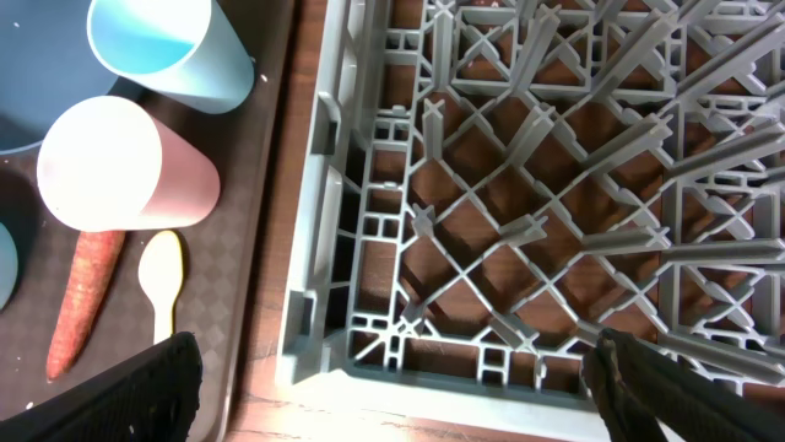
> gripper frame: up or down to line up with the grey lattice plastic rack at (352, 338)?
down
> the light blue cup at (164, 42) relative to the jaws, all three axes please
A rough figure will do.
left: 0.15 m, up: 0.07 m, forward: 0.22 m
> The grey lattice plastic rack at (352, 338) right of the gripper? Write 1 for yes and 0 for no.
0
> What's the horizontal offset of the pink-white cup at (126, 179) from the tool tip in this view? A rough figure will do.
left: 0.15 m
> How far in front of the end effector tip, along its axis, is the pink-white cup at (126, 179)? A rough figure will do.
0.14 m
